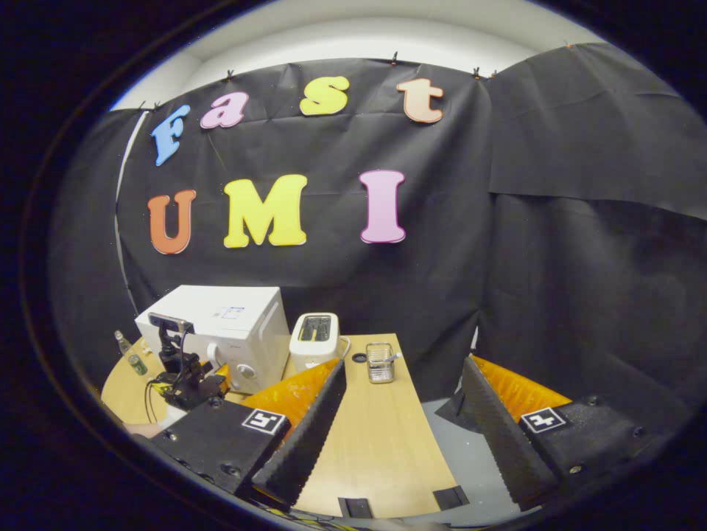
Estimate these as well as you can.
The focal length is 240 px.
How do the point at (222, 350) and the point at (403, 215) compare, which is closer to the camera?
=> point at (222, 350)
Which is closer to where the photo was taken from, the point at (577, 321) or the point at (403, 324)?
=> point at (577, 321)
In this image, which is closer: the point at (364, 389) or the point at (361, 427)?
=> point at (361, 427)
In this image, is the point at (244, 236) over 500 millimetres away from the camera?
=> yes
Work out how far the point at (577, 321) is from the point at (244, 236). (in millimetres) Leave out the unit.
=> 1243
